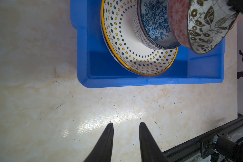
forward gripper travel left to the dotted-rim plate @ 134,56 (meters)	0.150
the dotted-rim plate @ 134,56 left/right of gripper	right
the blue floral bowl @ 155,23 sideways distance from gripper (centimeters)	right 4.9
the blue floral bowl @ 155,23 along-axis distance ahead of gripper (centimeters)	9.6
